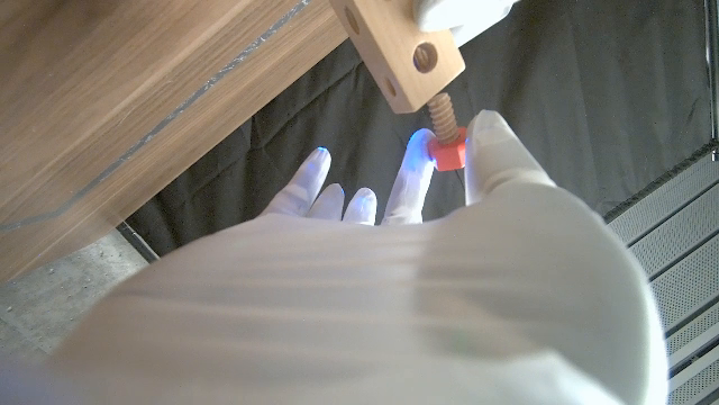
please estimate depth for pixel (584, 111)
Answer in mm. 674 mm
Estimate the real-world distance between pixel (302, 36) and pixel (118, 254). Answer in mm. 658 mm
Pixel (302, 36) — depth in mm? 384 mm
